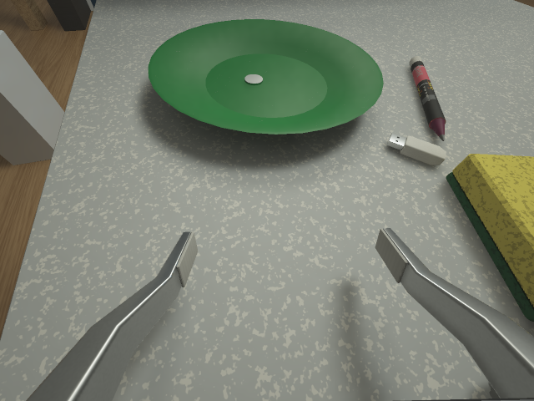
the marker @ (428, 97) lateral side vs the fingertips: right
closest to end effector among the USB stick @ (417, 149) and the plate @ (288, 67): USB stick
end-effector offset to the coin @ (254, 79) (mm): 21 left; 66 up; 172 forward
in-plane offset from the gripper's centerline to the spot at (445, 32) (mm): 267 right; 124 up
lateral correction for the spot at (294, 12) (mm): 39 right
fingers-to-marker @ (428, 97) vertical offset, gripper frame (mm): 51 up
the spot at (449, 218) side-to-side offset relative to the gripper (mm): 112 right
